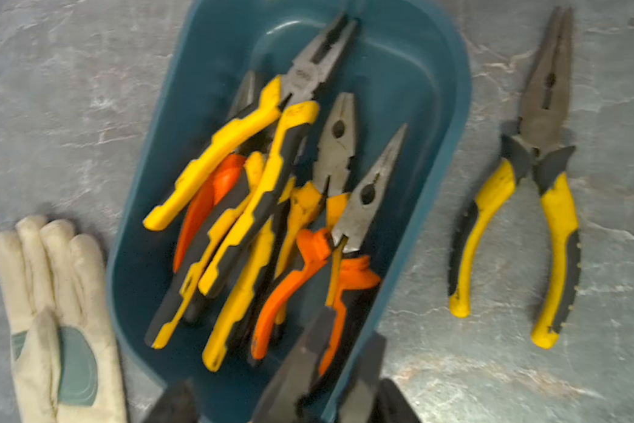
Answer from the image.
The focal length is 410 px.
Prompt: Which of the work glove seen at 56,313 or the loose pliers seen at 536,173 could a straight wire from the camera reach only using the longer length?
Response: the work glove

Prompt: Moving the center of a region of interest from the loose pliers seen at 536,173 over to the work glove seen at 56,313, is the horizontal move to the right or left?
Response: left

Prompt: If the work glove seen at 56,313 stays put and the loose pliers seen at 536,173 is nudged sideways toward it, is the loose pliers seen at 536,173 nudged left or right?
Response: left

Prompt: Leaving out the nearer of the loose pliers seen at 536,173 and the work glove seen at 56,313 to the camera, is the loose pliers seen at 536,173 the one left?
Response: no

